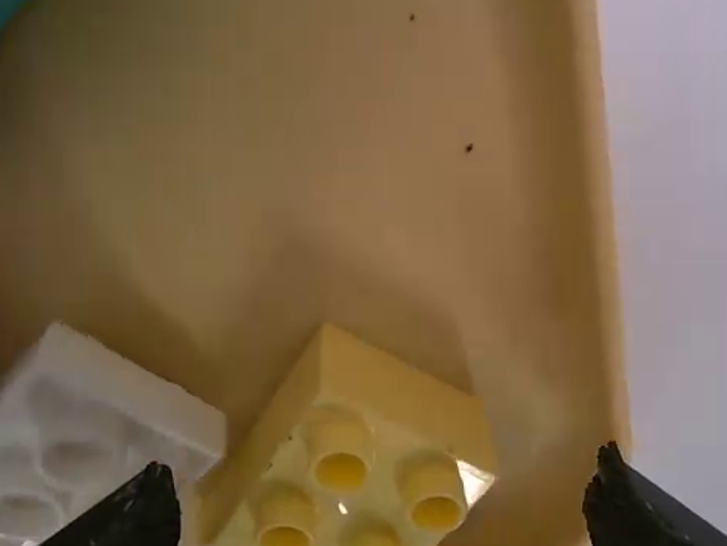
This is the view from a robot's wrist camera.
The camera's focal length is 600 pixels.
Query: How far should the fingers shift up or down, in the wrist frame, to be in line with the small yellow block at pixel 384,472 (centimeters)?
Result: In the wrist camera image, the vertical offset of the small yellow block at pixel 384,472 from the gripper's pointing line is 0.5 cm up.
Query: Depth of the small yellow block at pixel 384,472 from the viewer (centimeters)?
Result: The camera is separated from the small yellow block at pixel 384,472 by 9.3 cm.
